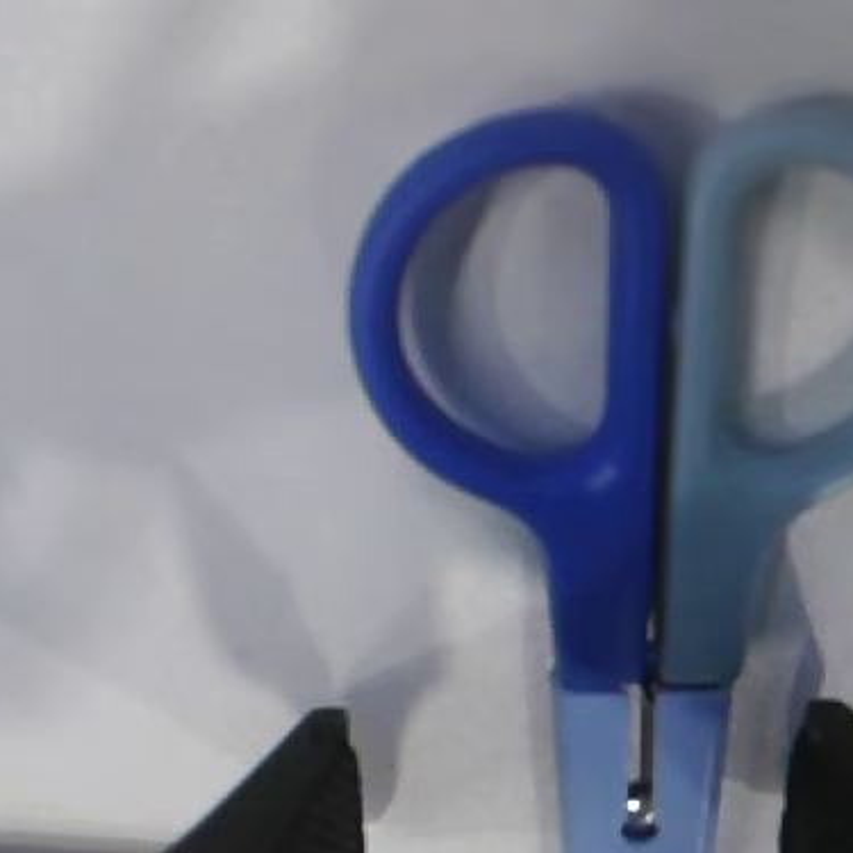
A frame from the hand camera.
How far am I from the blue scissors, measured at the fingertips, in cm? Just the number.
Answer:
3.0
